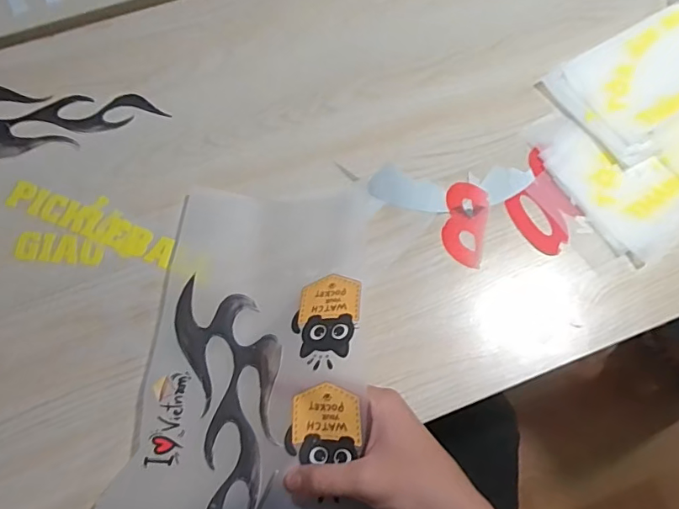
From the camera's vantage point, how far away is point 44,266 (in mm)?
459

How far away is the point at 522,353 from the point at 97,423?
371mm

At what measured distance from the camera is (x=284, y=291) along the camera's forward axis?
0.437 metres

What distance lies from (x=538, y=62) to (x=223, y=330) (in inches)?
17.32

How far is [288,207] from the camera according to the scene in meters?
0.484

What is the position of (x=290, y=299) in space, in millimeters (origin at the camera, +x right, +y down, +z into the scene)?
(-42, 40, 434)

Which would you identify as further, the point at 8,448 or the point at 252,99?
the point at 252,99

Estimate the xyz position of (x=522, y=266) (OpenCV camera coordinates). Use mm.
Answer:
(173, 12, 477)

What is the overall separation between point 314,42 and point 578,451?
102.0 cm

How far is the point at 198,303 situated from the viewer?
0.435 m

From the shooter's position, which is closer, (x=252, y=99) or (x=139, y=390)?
(x=139, y=390)

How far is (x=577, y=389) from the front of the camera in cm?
112.8

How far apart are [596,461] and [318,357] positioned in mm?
981

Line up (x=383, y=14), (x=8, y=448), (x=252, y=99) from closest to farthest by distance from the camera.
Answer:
(x=8, y=448), (x=252, y=99), (x=383, y=14)

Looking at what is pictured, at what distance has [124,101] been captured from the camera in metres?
0.538

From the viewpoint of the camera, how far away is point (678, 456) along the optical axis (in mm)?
1146

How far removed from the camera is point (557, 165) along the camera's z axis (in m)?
0.515

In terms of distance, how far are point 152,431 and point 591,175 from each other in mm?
471

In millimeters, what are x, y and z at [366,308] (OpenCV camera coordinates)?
(24, 49, 445)

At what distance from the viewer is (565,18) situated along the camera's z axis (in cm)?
60.0

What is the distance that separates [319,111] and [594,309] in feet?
1.091

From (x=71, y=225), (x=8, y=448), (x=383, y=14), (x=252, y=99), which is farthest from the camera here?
(x=383, y=14)
